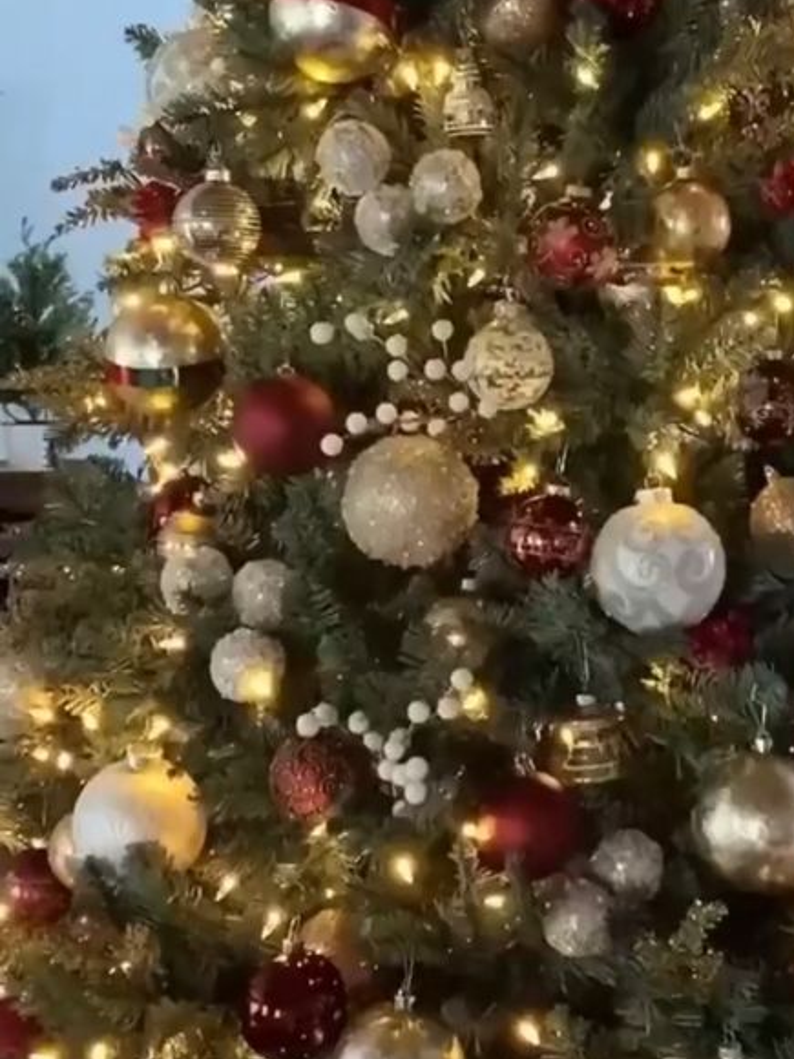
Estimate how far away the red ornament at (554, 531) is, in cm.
112.8
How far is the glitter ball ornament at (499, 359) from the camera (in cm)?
114.1
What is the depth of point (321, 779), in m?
1.12
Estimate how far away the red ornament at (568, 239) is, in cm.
114.1
